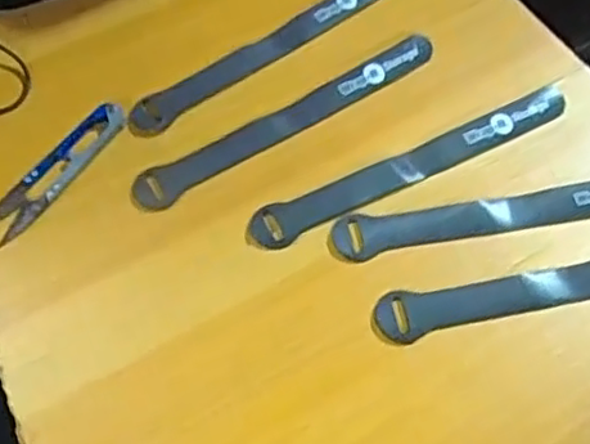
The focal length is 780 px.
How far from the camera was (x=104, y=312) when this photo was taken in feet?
1.282

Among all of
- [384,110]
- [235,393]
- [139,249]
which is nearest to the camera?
[235,393]

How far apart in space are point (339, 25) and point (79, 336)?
0.809 ft

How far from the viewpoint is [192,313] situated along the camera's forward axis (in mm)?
389

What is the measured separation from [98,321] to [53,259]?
46 mm

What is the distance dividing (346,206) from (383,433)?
0.399ft

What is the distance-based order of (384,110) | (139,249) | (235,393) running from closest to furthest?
(235,393), (139,249), (384,110)

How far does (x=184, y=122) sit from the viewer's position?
45.1 centimetres

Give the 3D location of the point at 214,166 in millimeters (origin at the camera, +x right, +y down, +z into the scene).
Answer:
(-46, -31, 441)

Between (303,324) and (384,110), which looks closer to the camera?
(303,324)

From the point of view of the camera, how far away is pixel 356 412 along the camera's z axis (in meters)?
0.373

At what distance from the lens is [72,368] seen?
37.6 cm

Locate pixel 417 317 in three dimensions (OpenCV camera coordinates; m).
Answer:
(0.061, 0.048, 0.394)

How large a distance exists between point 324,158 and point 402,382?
131mm

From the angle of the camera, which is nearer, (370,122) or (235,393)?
(235,393)

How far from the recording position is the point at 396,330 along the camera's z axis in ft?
1.284

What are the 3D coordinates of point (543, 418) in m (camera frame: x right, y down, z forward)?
(0.120, 0.095, 0.382)

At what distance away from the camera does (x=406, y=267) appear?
404 millimetres

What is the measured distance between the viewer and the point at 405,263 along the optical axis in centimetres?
40.5

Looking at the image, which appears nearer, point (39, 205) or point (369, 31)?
point (39, 205)

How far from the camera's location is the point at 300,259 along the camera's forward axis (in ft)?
1.336

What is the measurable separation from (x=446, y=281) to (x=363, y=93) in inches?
5.07

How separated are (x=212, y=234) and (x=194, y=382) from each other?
0.268 feet
